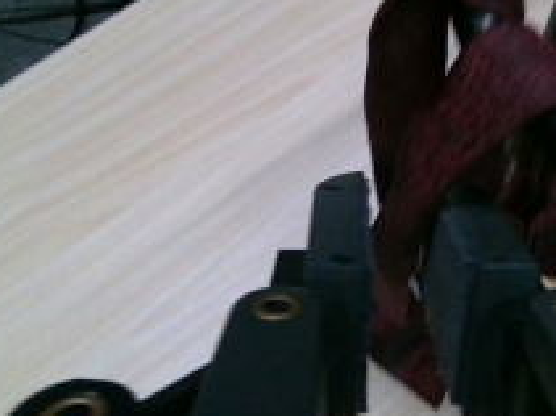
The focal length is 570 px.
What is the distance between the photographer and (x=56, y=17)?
1.254 metres

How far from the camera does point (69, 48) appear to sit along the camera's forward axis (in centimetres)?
35.7

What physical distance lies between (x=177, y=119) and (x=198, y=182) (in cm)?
4.1

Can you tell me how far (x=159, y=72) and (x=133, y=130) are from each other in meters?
0.038

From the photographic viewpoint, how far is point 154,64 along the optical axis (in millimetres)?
338

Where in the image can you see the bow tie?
(483, 106)

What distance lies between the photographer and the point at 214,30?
1.106ft

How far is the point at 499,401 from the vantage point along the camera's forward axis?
0.083 meters

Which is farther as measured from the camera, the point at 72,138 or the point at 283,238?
the point at 72,138

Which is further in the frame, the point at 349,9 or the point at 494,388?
the point at 349,9

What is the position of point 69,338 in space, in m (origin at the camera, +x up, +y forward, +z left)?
(-0.062, 0.285, 0.098)

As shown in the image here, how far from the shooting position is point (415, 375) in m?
0.233

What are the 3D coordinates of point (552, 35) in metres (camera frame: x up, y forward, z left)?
(0.043, 0.134, -0.067)

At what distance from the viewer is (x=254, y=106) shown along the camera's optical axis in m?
0.311

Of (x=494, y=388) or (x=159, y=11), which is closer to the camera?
(x=494, y=388)

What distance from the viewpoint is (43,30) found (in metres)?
1.248

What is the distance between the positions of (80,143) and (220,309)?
0.417 ft

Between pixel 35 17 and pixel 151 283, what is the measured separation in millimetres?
1155
